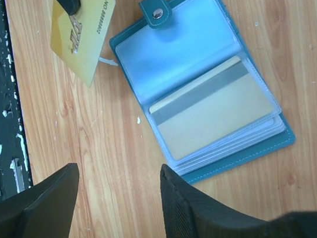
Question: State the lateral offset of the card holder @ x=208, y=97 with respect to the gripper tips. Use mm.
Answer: Close to 74mm right.

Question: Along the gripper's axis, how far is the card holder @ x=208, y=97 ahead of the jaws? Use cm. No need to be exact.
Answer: That'd be 8cm.

